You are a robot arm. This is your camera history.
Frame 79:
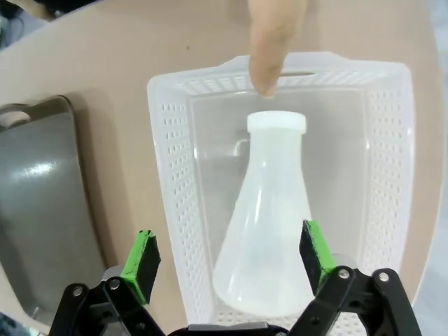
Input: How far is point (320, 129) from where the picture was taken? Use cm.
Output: ~24.8 cm
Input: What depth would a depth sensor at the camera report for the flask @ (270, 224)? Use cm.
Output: ~20.0 cm
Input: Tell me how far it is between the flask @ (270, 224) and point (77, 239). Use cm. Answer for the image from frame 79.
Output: ~27.4 cm
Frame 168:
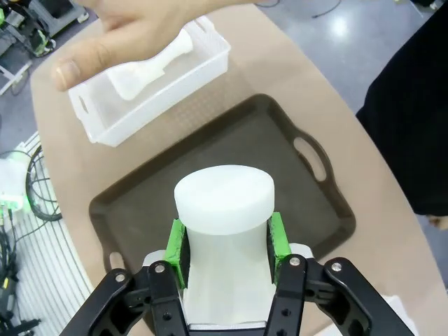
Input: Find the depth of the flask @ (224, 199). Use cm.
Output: ~11.9 cm
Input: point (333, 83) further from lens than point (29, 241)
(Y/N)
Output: Y
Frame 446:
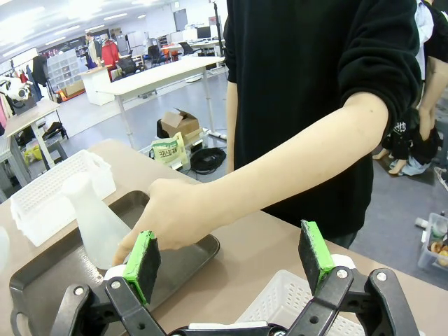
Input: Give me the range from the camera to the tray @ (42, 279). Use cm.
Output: ~39.2 cm
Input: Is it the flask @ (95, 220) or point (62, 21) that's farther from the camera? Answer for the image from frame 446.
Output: point (62, 21)
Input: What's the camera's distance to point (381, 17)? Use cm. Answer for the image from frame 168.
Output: ~142.7 cm
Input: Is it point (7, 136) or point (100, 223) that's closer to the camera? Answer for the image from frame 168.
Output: point (100, 223)
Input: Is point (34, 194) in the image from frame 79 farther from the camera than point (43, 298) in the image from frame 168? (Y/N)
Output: N
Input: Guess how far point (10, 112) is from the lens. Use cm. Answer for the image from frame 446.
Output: ~238.3 cm
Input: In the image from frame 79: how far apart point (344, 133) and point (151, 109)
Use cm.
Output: ~19.2 cm
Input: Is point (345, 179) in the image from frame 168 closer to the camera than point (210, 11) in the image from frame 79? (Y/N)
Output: N
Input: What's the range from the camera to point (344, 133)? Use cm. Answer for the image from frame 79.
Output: ~24.6 cm
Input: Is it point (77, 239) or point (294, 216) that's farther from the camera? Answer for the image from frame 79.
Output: point (77, 239)
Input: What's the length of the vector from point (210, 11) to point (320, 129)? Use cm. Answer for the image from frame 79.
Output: ~17.4 cm
